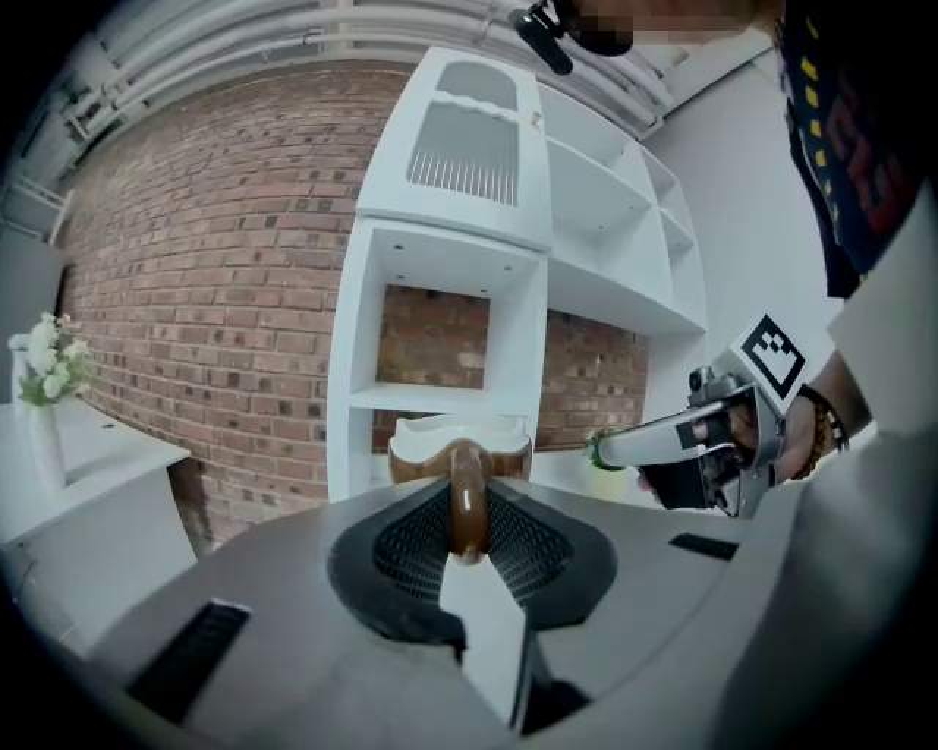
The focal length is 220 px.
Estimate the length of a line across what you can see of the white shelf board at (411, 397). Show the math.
Real size ≈ 23.8 cm
Endpoints: (351, 394), (523, 404)
Size in the image = sqrt((523 - 351)^2 + (404 - 394)^2) = 172 px
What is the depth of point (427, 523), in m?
0.077
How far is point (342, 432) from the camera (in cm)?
25.2
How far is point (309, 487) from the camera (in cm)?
51.6
